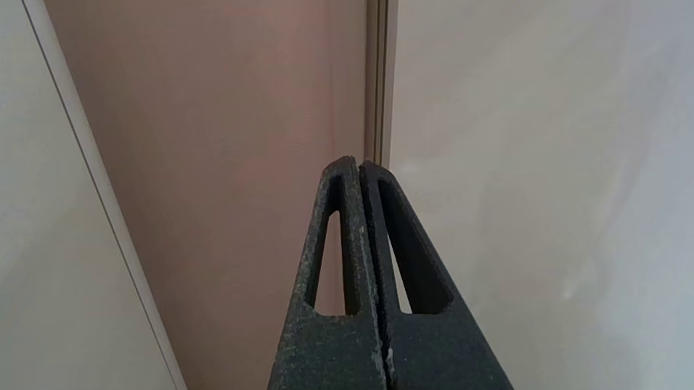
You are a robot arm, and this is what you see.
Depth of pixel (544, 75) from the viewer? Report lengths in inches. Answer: 16.6in.
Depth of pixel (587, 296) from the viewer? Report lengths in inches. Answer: 23.4in.
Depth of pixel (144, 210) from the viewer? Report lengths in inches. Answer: 22.8in.
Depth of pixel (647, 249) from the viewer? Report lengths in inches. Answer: 21.8in.
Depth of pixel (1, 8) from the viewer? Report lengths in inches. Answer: 12.5in.
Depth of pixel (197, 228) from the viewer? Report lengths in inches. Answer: 23.5in.
